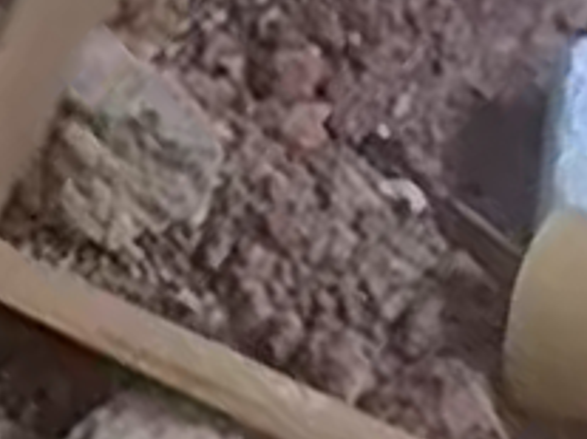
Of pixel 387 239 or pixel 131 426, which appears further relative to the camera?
pixel 387 239

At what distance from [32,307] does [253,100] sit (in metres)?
0.182

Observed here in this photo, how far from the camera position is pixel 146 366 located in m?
0.731

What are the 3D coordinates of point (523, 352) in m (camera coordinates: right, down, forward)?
(0.099, 0.057, 0.750)

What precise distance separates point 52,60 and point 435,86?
31.3 centimetres

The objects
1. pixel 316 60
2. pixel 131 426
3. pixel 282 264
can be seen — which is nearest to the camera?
pixel 131 426

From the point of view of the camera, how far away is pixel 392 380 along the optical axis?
76.5cm

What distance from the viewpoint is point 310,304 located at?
78.0 centimetres

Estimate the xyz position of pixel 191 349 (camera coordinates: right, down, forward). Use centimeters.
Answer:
(-4.4, 5.6, 74.6)

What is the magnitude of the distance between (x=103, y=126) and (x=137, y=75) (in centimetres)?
3.0

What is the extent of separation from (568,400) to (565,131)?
0.173 m

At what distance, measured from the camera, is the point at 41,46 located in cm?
66.1

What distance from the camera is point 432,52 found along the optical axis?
93.4 cm

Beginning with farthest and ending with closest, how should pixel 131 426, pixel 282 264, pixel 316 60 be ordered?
pixel 316 60 → pixel 282 264 → pixel 131 426

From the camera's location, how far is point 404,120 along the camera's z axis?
3.000ft

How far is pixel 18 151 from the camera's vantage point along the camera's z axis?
68.0cm

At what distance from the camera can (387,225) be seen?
2.735 ft

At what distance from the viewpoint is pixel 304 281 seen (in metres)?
0.784

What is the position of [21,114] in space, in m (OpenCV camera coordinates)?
(-0.108, -0.041, 0.672)

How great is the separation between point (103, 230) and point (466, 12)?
277mm

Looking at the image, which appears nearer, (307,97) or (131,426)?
(131,426)

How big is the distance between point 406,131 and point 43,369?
24.8 cm
